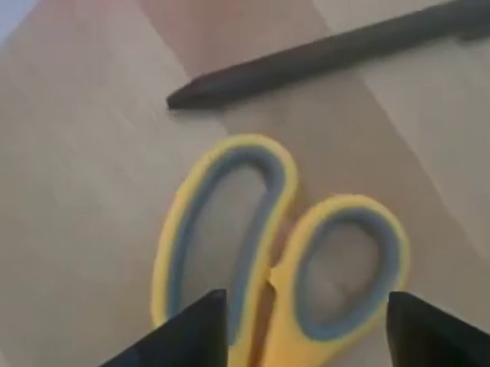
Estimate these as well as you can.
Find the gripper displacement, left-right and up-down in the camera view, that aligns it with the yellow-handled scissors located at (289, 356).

0.4 cm to the left, then 2.2 cm down

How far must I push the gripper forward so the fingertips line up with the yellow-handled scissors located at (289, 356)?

1.4 cm

